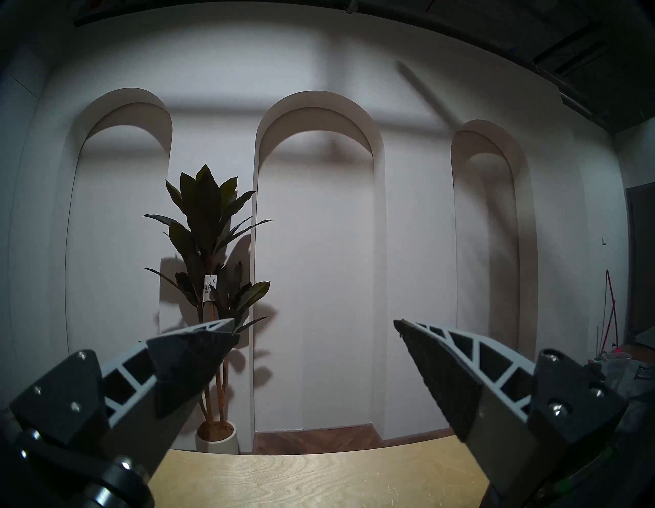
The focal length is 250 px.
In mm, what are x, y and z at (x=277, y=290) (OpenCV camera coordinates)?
(-280, 243, 1577)

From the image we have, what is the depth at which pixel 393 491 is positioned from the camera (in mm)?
308

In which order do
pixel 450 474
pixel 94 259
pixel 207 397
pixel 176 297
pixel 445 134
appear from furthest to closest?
1. pixel 445 134
2. pixel 94 259
3. pixel 176 297
4. pixel 207 397
5. pixel 450 474

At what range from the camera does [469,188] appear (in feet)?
6.042

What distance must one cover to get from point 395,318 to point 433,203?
30.25 inches

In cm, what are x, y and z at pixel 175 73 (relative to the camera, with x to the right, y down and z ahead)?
(-92.2, -112.5, 135.4)

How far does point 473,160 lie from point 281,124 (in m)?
1.510

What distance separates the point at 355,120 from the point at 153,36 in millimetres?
1561

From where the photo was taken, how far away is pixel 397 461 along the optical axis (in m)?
0.378

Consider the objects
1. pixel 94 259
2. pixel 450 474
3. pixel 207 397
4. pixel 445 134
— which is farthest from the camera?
pixel 445 134

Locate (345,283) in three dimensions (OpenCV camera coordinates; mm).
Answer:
(155, 208, 1644)

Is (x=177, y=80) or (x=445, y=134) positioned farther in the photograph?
(x=445, y=134)

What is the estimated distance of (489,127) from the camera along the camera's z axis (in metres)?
1.761

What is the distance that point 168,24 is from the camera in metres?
1.360

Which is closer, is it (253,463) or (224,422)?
(253,463)

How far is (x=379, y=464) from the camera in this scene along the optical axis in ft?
1.228

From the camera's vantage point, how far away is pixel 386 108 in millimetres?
1564

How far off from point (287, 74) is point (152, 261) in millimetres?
1441

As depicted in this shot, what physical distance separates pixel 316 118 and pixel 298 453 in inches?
84.08

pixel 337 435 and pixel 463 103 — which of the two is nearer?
pixel 337 435

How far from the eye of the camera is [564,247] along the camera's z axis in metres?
1.750

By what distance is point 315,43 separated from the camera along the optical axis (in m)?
1.518

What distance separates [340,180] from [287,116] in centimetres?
57.5
